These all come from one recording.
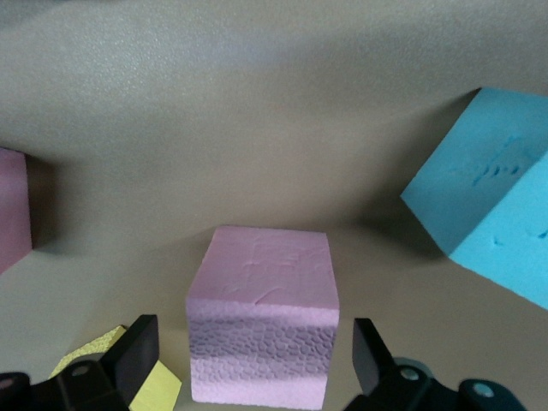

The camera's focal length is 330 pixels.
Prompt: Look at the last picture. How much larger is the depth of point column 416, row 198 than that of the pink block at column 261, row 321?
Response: 1 in.

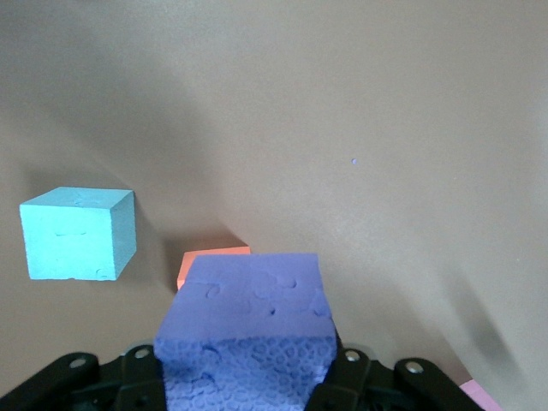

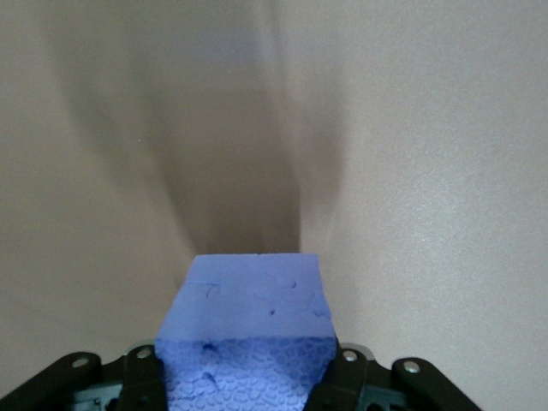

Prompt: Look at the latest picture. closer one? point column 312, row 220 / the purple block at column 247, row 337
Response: The purple block at column 247, row 337.

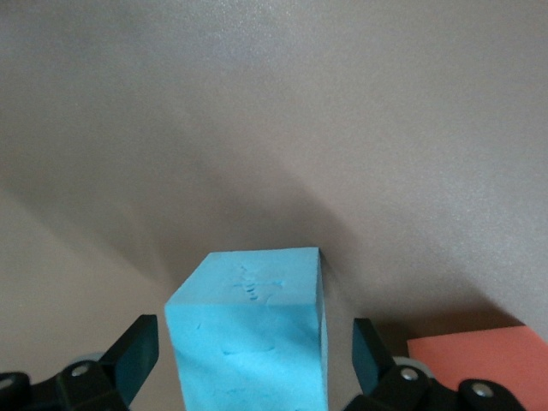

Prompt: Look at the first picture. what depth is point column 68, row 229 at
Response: 7 in.

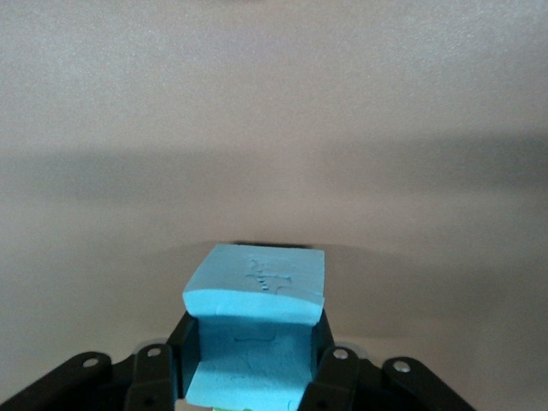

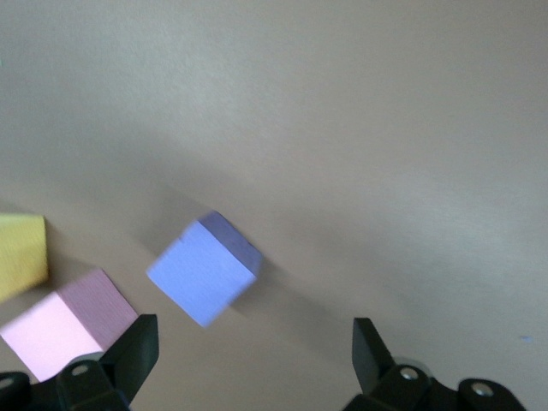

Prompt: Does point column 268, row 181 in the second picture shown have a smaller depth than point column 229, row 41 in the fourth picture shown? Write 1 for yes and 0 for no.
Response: 0

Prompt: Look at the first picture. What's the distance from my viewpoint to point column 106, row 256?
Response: 8 in.

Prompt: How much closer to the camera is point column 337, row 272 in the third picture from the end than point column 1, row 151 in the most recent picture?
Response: 5 in.

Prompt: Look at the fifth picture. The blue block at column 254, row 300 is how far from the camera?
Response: 5 in.

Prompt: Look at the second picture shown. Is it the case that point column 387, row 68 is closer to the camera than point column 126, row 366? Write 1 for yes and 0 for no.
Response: 0

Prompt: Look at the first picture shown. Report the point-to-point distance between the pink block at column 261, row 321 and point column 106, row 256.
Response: 5 in.

